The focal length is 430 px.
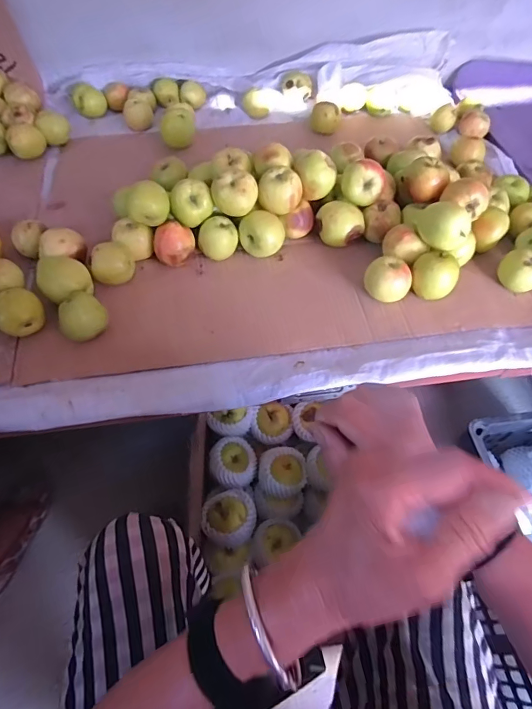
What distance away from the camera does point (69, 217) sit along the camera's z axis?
2.422 ft

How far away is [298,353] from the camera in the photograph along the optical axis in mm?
566

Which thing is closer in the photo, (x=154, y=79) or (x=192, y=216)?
(x=192, y=216)

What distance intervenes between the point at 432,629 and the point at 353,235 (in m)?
0.504

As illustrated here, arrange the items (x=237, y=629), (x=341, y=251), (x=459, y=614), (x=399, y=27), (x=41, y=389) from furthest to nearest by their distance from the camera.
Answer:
(x=399, y=27)
(x=341, y=251)
(x=41, y=389)
(x=459, y=614)
(x=237, y=629)

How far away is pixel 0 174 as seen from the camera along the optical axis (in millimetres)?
785

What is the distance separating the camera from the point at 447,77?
0.992 metres

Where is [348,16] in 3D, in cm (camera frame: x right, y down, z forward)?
(17.0, -69.9, 88.3)

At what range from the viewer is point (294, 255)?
2.172 ft

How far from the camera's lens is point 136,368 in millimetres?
542

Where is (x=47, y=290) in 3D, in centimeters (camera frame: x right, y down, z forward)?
(-28.8, -8.5, 56.3)

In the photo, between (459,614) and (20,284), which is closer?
(459,614)

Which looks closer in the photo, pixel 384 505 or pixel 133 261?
pixel 384 505

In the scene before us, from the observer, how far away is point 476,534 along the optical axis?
7.90 inches

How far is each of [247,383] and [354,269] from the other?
25.2cm

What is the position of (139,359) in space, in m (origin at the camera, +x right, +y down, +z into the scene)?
(-0.163, 0.007, 0.549)

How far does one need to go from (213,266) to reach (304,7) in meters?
0.626

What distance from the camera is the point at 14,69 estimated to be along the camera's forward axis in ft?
2.851

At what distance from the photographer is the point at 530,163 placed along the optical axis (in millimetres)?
809

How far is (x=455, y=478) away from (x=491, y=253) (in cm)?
58.9

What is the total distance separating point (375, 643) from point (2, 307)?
0.557 metres

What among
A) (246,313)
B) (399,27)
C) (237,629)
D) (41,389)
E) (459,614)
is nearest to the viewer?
(237,629)

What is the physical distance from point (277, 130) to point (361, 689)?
2.885 ft
